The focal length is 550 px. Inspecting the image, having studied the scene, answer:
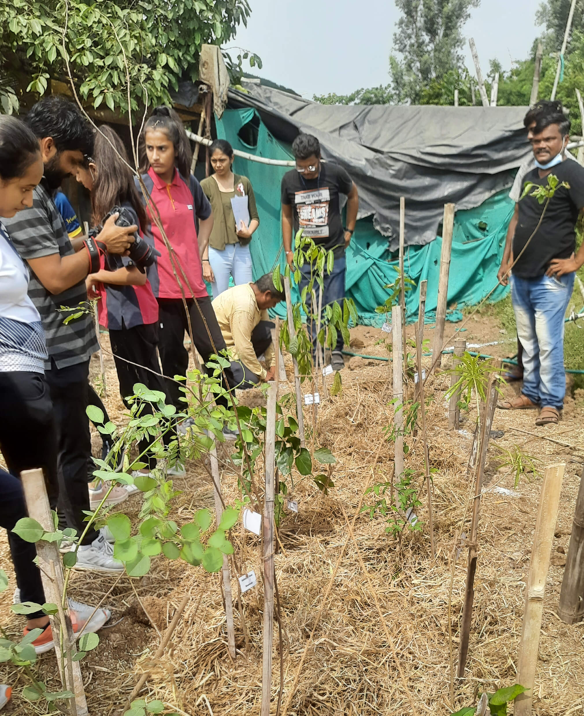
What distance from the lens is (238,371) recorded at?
3668 millimetres

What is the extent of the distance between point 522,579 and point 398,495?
1.70ft

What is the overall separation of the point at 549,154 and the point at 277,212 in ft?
10.6

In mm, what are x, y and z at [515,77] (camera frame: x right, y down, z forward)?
(7233, -9097, 17922)

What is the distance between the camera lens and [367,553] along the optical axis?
2.08 m

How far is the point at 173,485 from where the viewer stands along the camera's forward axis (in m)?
2.70

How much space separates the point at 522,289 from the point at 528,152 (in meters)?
3.35

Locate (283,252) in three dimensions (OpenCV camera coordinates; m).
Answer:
(-0.08, -1.04, 5.46)

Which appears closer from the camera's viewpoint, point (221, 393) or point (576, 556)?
point (221, 393)

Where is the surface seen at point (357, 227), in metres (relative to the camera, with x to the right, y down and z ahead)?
(0.75, -1.49, 6.29)

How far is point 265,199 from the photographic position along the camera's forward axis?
5863 millimetres

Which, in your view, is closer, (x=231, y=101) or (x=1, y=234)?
(x=1, y=234)

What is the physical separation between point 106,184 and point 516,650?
2.06 m

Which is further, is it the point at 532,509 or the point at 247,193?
the point at 247,193

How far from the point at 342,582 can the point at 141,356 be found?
1.23 m

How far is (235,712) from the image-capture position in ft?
4.63

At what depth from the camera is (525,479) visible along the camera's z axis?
2.69m

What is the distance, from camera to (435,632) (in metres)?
1.71

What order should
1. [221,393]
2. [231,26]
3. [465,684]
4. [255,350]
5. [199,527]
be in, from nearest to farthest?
[199,527] → [221,393] → [465,684] → [255,350] → [231,26]

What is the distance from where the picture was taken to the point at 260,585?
181cm

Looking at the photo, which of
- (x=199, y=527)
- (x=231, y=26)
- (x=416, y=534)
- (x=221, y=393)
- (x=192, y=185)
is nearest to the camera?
(x=199, y=527)

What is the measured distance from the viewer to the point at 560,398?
341 centimetres

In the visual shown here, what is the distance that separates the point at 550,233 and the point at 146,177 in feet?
7.51
